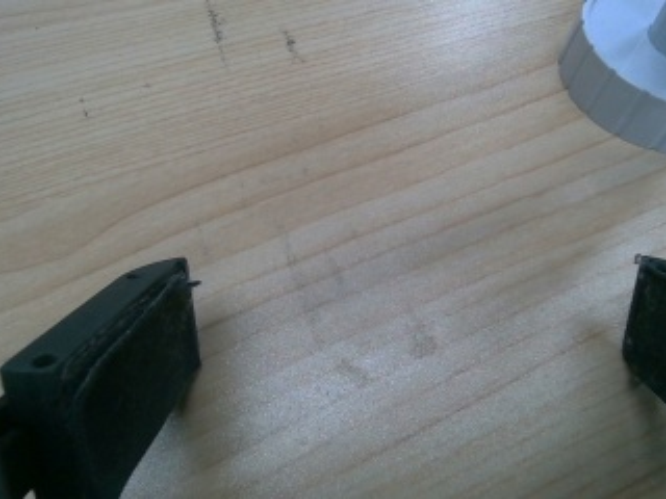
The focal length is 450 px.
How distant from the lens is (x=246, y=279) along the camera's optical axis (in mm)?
106

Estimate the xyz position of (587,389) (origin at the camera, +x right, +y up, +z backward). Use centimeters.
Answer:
(5.3, -2.9, -9.0)

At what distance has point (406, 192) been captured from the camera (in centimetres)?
11.4

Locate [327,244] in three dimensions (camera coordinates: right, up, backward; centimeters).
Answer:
(-0.1, 0.1, -10.9)

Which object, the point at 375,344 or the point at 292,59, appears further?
the point at 292,59

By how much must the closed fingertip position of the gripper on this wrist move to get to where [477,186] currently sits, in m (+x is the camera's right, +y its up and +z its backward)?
(0.021, 0.024, -0.001)

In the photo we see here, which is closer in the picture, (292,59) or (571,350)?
(571,350)

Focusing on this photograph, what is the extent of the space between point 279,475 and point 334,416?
1.5 cm

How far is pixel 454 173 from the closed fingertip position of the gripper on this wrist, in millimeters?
31

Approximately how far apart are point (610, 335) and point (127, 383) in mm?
94

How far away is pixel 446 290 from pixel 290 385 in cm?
4.0

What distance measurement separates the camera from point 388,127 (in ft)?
0.407

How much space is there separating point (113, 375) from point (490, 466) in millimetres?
68

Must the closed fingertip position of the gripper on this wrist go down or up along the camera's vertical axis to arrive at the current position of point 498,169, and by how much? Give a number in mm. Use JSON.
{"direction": "up", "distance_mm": 28}

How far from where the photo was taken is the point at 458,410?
0.295 ft

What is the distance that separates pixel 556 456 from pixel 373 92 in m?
0.102

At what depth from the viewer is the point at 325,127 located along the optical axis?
125 mm

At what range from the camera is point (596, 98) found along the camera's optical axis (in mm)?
118

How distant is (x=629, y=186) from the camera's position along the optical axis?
111 millimetres

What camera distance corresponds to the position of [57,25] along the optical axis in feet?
0.496

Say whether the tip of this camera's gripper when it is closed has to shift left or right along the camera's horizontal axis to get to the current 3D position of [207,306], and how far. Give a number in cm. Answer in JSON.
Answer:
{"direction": "left", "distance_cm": 4.5}

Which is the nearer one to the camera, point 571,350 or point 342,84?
point 571,350

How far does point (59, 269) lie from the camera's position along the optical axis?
0.363 ft

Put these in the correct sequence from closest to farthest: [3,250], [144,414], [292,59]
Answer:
[144,414], [3,250], [292,59]

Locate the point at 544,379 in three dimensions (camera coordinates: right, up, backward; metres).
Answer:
(0.044, -0.027, -0.091)

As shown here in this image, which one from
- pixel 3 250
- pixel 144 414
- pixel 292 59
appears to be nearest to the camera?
pixel 144 414
